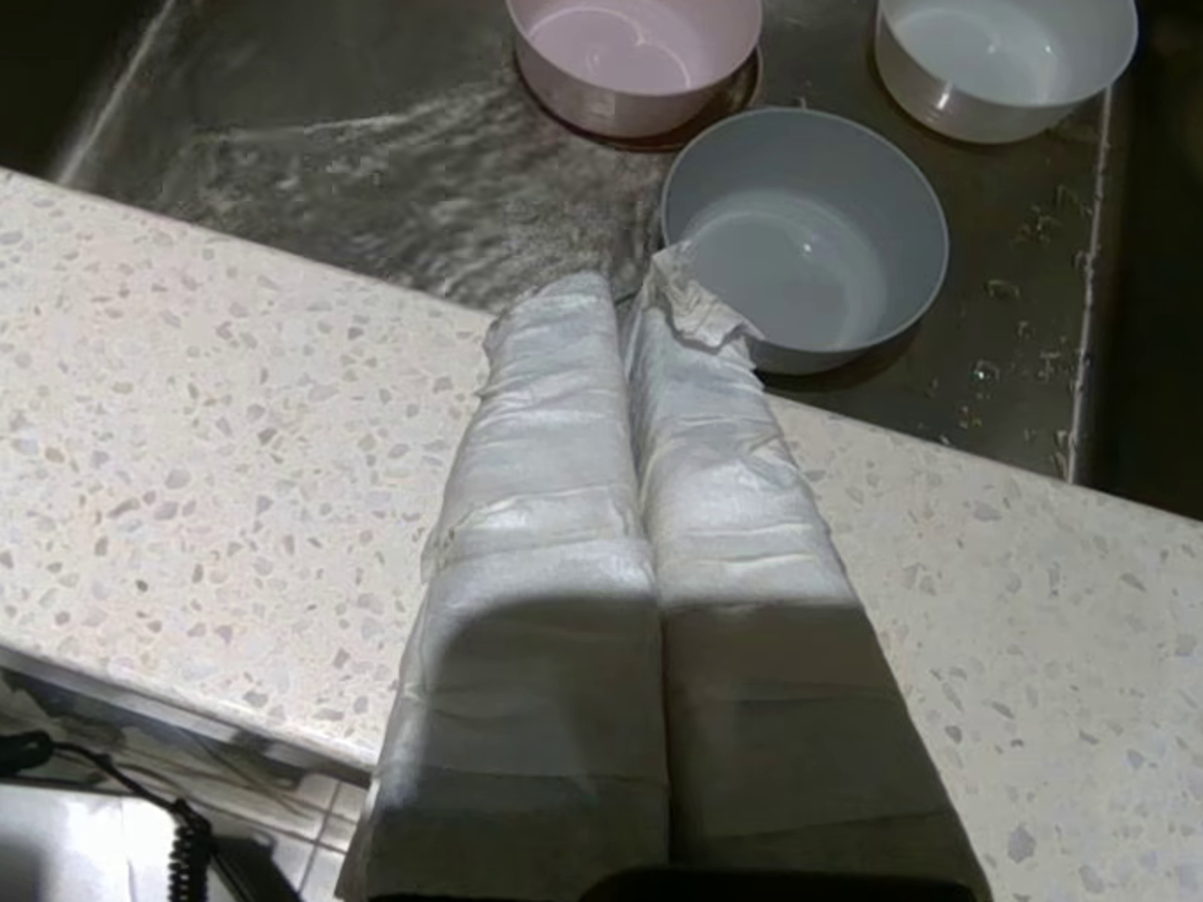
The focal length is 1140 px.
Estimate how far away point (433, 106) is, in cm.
54.3
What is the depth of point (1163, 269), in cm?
46.4
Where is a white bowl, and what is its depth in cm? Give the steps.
Location: (1007, 7)
Edges: (878, 25), (1136, 25)
Size in the image = 1136 - 878 = 258 px
True size ≈ 11.2 cm
Distance = focal length · true size / size in the image = 1140 · 11.2 / 258 = 49.5 cm
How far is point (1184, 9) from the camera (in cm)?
51.4
